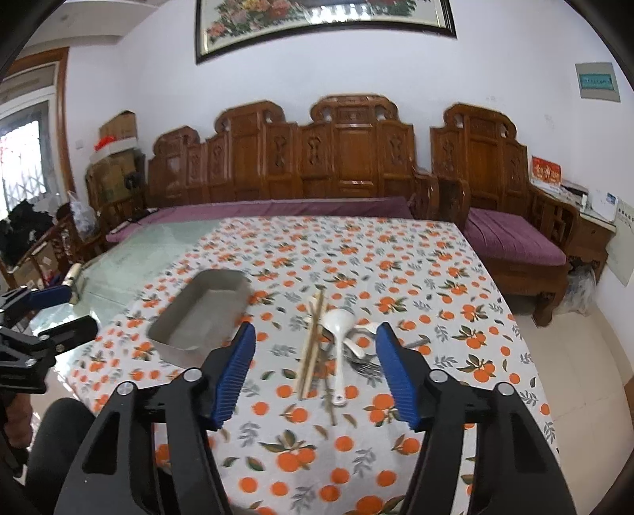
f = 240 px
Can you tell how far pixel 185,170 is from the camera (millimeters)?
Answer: Estimated at 1603 mm.
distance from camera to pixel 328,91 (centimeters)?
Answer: Estimated at 120.8 cm.
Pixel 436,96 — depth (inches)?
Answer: 41.6 in from the camera.
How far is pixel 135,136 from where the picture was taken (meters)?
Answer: Estimated at 1.563 m.
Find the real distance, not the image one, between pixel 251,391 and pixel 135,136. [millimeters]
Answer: Roughly 2466 mm.
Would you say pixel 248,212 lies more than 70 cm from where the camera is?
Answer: yes
